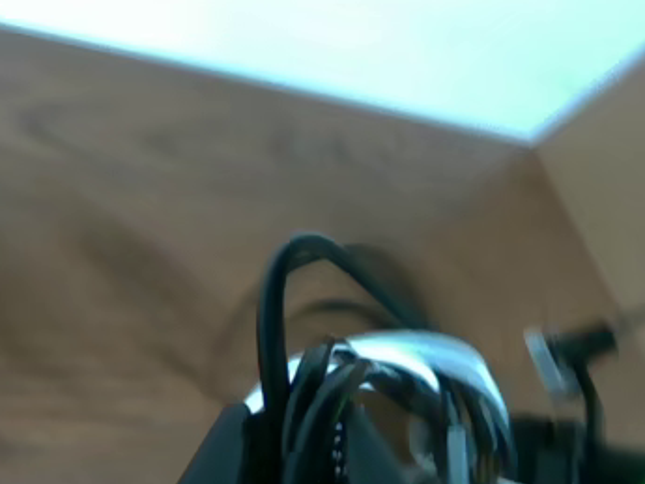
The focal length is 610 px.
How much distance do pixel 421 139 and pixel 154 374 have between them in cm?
51.6

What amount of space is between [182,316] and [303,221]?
0.179 metres

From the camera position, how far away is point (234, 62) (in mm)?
623

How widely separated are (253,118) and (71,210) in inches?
9.31

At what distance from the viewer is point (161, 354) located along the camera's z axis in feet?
1.419

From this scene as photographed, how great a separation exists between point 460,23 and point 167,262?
1.443ft

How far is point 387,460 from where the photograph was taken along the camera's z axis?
77mm

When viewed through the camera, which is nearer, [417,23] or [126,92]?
[126,92]

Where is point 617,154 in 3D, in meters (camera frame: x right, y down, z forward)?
(0.438, -0.131, 0.916)

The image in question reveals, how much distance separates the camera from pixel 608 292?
916mm

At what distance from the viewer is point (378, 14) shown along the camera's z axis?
0.631m

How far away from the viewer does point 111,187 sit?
0.476m

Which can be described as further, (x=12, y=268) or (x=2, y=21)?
(x=2, y=21)

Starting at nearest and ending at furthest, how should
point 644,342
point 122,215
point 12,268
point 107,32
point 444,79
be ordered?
1. point 12,268
2. point 122,215
3. point 107,32
4. point 444,79
5. point 644,342

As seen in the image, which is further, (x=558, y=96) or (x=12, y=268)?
(x=558, y=96)

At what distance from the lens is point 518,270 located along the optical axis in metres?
0.792

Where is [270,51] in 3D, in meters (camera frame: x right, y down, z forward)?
(-0.055, -0.199, 0.626)

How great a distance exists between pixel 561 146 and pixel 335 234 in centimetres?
54.1

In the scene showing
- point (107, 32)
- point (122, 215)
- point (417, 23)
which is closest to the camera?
point (122, 215)

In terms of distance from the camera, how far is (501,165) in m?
0.916

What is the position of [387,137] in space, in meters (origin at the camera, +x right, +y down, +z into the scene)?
(0.081, -0.131, 0.762)

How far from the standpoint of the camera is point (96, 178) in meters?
0.471

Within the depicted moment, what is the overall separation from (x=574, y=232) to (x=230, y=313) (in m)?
0.655
